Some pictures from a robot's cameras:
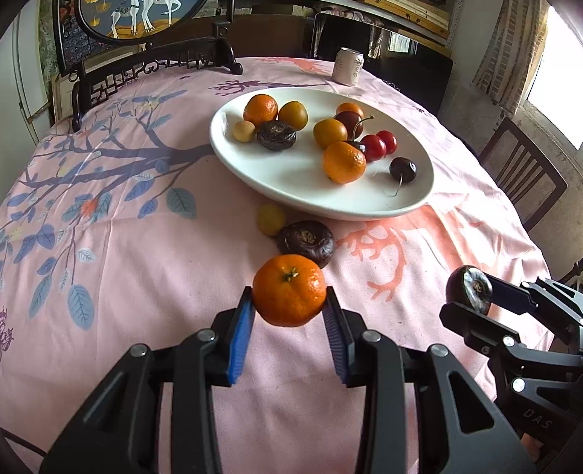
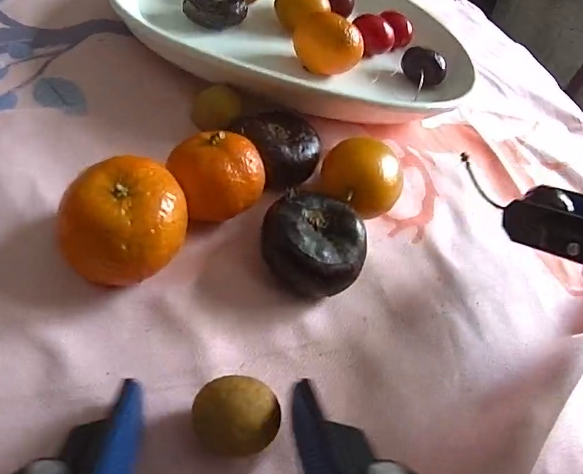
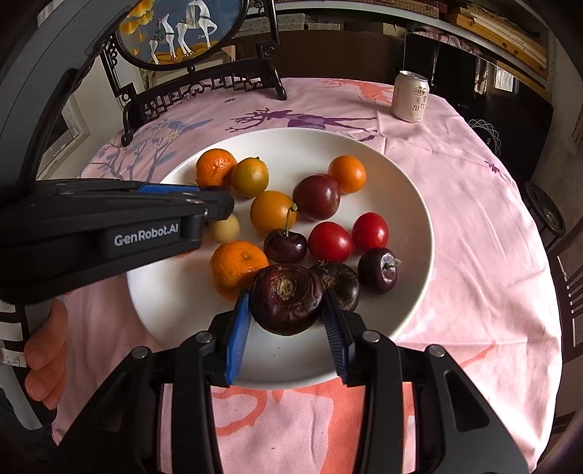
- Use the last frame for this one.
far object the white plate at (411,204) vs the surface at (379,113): The surface at (379,113).
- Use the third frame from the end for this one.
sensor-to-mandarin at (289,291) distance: 104 mm.
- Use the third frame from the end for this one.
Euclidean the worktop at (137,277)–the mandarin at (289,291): 118 mm.
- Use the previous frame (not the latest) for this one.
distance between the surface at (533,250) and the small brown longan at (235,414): 197 mm.
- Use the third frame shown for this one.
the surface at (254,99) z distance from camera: 410 mm.
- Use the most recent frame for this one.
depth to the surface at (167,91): 379 mm.
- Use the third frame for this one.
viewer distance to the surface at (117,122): 957 mm.
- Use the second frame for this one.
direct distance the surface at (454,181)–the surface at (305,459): 184 mm.
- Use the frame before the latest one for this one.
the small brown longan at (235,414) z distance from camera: 107 mm.
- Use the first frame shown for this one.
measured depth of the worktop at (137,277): 142 mm.
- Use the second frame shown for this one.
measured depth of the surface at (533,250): 223 mm.
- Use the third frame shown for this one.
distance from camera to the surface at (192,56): 333 mm.
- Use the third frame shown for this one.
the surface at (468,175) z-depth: 221 mm.
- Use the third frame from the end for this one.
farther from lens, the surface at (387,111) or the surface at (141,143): The surface at (387,111).
